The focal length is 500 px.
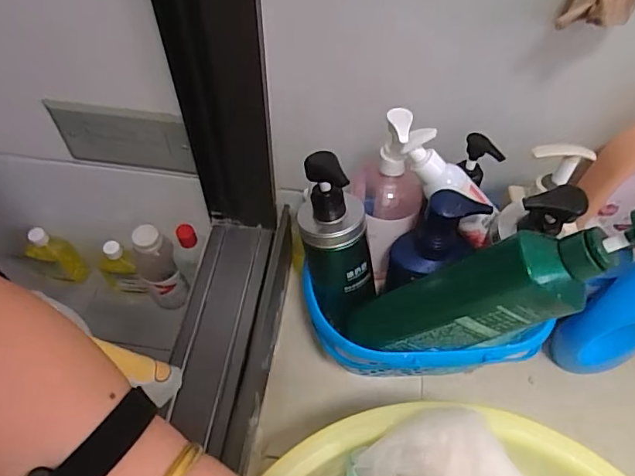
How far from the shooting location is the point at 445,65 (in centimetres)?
47.8

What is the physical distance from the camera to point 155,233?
699 millimetres

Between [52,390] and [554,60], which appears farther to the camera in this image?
[554,60]

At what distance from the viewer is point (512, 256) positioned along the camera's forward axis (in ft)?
1.233

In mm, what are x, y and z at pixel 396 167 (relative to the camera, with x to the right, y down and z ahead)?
(73, -65, 464)

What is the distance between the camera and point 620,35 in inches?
16.09

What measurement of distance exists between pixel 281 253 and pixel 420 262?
24.6cm

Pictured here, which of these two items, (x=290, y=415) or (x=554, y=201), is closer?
(x=554, y=201)

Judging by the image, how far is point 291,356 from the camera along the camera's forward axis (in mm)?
572

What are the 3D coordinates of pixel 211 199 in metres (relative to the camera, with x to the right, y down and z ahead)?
(-0.140, -0.050, 0.656)

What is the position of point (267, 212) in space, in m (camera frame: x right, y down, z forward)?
(-0.067, -0.033, 0.662)

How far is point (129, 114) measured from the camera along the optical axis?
0.560 meters

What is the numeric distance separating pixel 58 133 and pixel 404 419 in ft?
1.683

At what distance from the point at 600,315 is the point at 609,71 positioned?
0.231 meters

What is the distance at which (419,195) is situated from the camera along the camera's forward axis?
485 millimetres

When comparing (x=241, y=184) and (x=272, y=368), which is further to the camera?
(x=241, y=184)

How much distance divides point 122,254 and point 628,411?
71.6cm

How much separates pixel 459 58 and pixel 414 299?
0.228m

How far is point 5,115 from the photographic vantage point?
0.578 metres

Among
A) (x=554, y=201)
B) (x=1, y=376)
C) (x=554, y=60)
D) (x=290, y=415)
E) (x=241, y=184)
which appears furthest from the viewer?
(x=241, y=184)

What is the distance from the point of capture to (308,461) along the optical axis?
1.242 feet

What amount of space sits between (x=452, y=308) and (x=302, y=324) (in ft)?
0.798

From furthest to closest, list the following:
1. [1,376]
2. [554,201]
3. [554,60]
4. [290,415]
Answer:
[290,415], [554,60], [554,201], [1,376]
